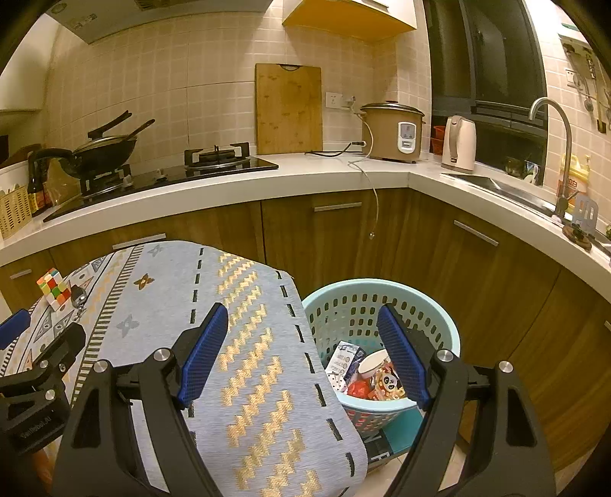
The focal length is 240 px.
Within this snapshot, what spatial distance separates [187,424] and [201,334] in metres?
0.14

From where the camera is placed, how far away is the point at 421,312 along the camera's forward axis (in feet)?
1.27

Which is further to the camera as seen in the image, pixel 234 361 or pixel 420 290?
pixel 420 290

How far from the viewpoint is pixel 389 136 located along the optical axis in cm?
77.7

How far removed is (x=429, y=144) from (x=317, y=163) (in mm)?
849

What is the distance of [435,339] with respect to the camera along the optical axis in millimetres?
343

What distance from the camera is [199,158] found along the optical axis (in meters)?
0.68

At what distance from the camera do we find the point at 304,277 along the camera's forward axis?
67.0cm

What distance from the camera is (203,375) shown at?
7.8cm

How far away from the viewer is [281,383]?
0.637ft

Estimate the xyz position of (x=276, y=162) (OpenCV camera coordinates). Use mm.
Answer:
(-91, -283, 730)

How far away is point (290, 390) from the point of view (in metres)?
0.19

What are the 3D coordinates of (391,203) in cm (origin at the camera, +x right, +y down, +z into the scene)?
(26.2, -13.8, 67.0)

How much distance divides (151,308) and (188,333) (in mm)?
252

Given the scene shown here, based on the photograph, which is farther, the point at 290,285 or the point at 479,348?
the point at 479,348

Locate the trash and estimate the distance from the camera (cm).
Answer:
(367, 373), 40.7 cm

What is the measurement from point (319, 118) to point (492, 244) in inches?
36.25
